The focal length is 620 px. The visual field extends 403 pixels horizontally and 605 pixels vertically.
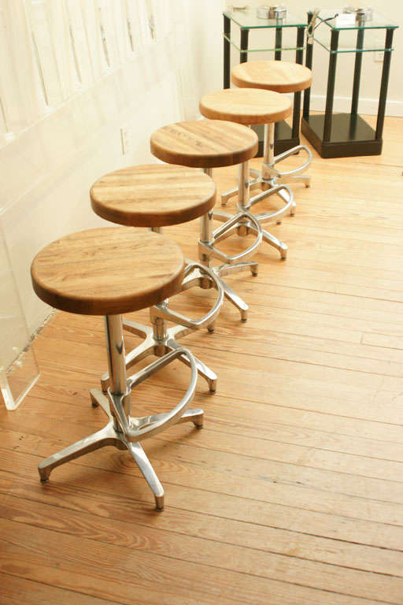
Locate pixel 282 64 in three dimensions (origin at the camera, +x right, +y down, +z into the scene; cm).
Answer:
(40, -116, 302)

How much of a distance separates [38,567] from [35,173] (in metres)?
1.26

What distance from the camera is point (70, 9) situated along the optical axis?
7.29 ft

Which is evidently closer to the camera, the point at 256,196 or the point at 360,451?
the point at 360,451

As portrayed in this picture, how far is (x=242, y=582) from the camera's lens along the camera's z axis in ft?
4.69

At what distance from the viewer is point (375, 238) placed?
290cm

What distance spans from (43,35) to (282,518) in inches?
66.5

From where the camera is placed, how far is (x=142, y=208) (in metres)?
1.71

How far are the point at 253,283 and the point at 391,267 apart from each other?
0.61 metres

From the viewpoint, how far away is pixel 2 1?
1.83 metres

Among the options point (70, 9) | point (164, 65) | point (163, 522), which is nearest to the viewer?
point (163, 522)

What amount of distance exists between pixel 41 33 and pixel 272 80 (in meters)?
1.12

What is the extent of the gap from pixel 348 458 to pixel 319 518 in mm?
238

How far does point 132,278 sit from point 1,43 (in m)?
0.95

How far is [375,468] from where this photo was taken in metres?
1.72

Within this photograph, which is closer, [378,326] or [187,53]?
[378,326]

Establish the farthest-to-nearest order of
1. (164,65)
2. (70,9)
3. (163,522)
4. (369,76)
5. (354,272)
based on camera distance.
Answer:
1. (369,76)
2. (164,65)
3. (354,272)
4. (70,9)
5. (163,522)

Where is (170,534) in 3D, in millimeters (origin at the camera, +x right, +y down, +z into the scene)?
(-78, 579, 1548)

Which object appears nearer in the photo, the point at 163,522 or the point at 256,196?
the point at 163,522

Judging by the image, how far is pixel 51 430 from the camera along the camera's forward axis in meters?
1.87

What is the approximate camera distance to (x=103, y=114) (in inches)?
101

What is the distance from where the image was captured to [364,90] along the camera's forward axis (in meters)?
4.32

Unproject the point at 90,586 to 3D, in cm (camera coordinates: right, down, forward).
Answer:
(-25, 65, 143)
